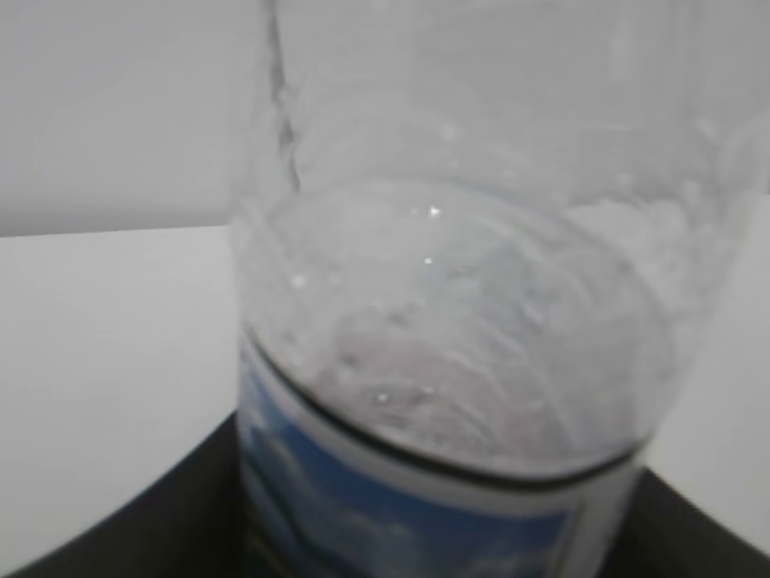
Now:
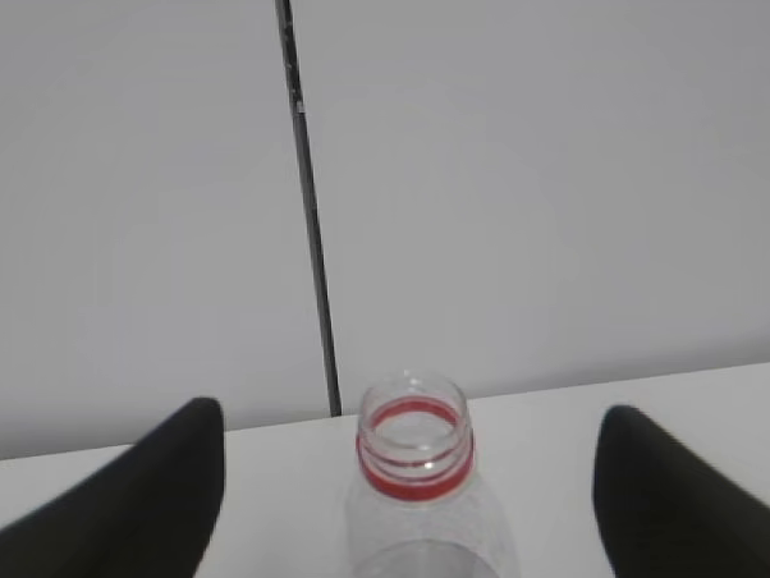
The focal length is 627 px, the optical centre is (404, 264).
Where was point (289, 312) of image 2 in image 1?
[227, 64]
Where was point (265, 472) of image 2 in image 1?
[188, 279]
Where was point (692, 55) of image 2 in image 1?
out of view
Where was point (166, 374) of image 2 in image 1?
[66, 149]
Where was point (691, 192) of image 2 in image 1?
out of view
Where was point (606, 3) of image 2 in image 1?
out of view
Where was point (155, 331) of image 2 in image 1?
[42, 79]
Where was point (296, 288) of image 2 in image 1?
[234, 23]
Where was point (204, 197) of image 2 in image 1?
out of view
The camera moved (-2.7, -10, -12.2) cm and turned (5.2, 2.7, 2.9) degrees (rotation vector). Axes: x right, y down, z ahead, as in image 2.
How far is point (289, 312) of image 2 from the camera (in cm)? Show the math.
Same point in image 1: (227, 64)
Lens distortion: small
Without the rotation = (227, 64) rotated by (-5.2, -2.7, -2.9) degrees = (191, 132)
Disparity in y = 132 - 312 = -180 px
Pixels from centre = 132 - 264 = -132 px
Depth = (focal length · move down - pixels from centre · move ahead) / disparity = (627 · (-10) - (-132) · (-12.2)) / (-180) = (-6270 - 1610.4) / (-180) = -7880.4 / (-180) = 43.8 cm
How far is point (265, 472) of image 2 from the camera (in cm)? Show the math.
Same point in image 1: (188, 279)
Lens distortion: small
Without the rotation = (188, 279) rotated by (-5.2, -2.7, -2.9) degrees = (155, 349)
Disparity in y = 349 - 472 = -123 px
Pixels from centre = 349 - 264 = 85 px
Depth = (focal length · move down - pixels from centre · move ahead) / disparity = (627 · (-10) - 85 · (-12.2)) / (-123) = (-6270 - (-1037)) / (-123) = -5233 / (-123) = 42.5 cm
